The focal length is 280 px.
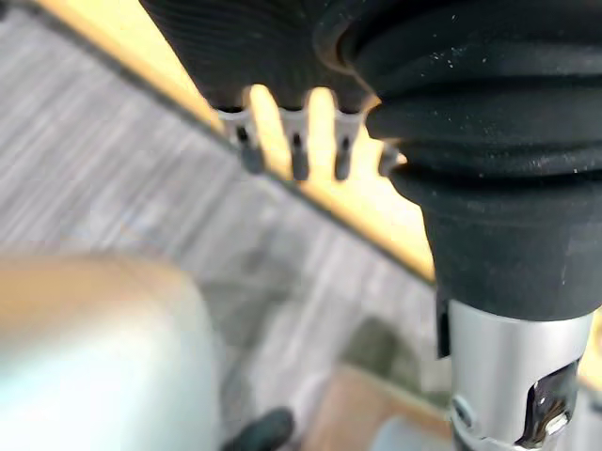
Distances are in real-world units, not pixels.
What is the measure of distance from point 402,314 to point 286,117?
2.109 feet

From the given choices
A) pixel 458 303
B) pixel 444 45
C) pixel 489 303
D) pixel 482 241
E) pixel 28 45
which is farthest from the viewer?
pixel 28 45

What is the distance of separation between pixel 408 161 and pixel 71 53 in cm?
66.6

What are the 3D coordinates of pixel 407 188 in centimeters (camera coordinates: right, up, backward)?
(2.6, 1.2, -7.4)

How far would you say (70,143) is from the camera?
46.9 cm

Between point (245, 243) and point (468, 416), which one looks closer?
point (468, 416)

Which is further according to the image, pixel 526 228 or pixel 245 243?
pixel 245 243

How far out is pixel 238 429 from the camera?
50.6 centimetres

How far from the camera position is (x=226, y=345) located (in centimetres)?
51.7

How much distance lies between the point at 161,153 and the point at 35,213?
0.695 feet

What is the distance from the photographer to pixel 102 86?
0.496 meters

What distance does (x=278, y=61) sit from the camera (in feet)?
0.249

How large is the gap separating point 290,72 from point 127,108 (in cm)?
56.2

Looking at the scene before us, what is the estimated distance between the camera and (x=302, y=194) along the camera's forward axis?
607 millimetres

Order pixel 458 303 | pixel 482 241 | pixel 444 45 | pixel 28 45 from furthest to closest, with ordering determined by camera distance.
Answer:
pixel 28 45
pixel 458 303
pixel 482 241
pixel 444 45

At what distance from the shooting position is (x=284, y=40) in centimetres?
6.8

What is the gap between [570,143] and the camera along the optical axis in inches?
1.90

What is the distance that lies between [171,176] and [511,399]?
0.553 metres

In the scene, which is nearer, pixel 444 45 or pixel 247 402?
pixel 444 45

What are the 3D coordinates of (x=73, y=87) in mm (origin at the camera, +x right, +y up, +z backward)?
(-403, 248, -479)

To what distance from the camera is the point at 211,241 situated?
0.531 m

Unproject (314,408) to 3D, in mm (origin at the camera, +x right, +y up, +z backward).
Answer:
(9, -349, -561)

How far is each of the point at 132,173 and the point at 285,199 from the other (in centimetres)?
28.1
